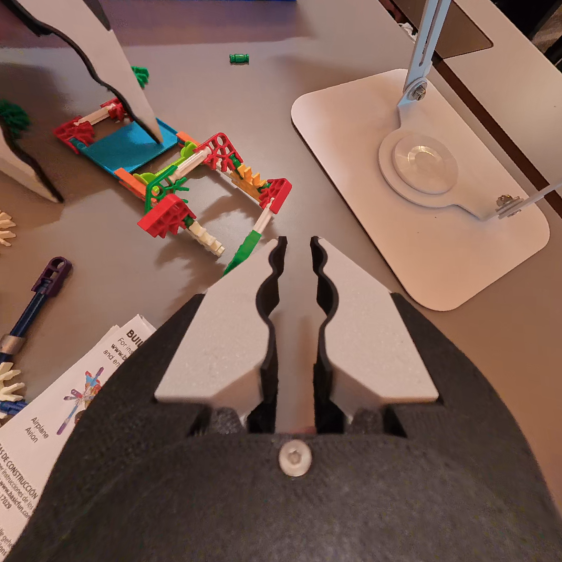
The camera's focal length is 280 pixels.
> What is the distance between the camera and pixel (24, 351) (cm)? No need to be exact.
17
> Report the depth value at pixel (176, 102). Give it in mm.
233
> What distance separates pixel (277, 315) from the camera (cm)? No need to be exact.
19
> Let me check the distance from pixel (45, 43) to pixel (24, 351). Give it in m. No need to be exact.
0.25
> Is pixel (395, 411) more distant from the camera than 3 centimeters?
yes
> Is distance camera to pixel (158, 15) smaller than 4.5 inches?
no
